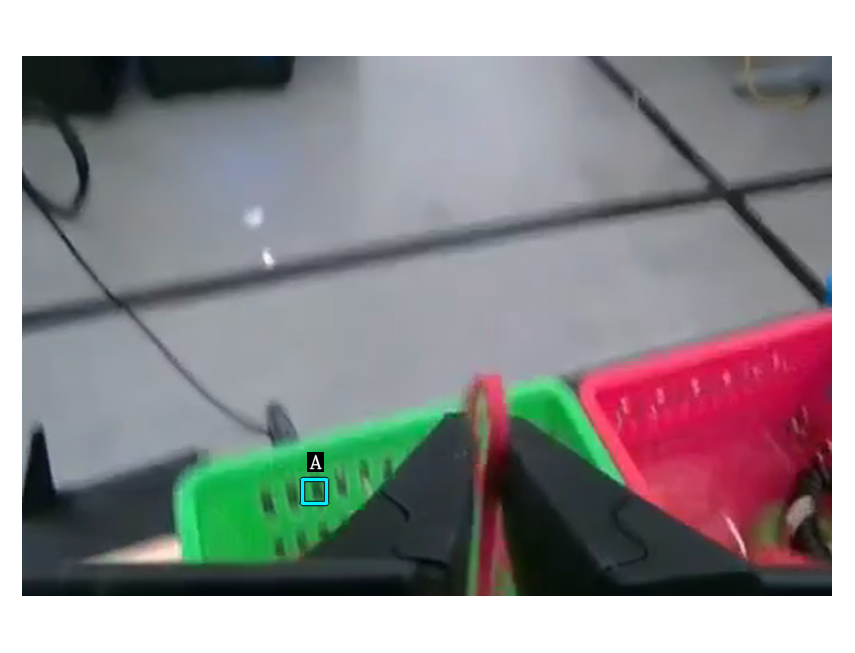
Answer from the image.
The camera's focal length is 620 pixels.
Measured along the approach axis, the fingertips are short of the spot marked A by 6 centimetres.
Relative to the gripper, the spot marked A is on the left.
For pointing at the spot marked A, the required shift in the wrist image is down.
